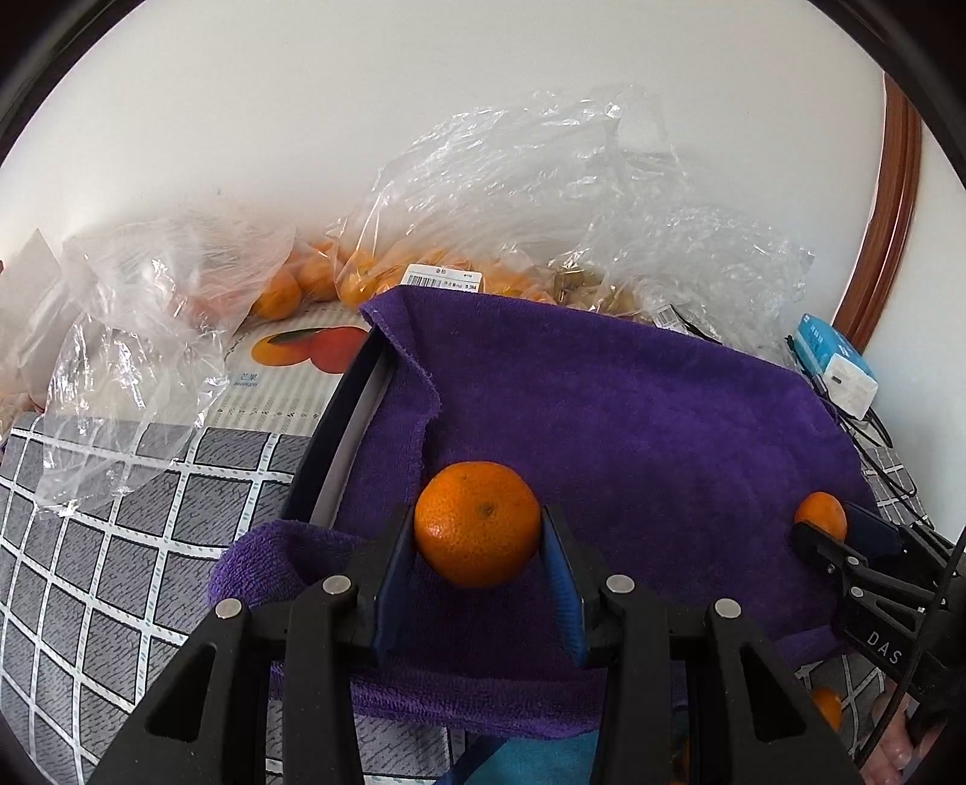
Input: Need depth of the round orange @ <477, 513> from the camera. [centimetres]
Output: 10.0 centimetres
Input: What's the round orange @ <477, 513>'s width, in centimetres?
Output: 3.7 centimetres
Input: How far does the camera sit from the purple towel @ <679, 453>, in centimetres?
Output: 18.4 centimetres
